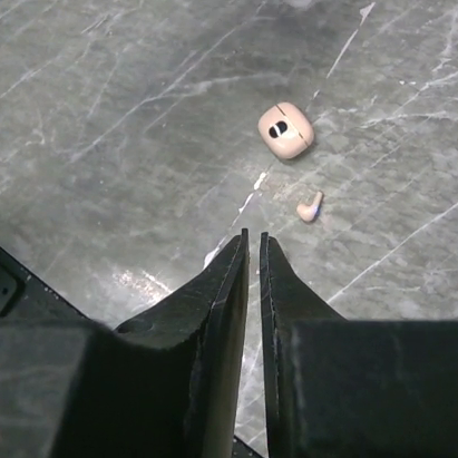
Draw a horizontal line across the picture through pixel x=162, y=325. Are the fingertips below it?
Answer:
No.
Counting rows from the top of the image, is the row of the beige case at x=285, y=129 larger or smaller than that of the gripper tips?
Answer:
The row number is smaller for the beige case at x=285, y=129.
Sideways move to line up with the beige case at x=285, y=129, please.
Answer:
Should be 1.9cm to the right.
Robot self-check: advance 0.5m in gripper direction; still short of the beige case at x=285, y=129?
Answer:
No.
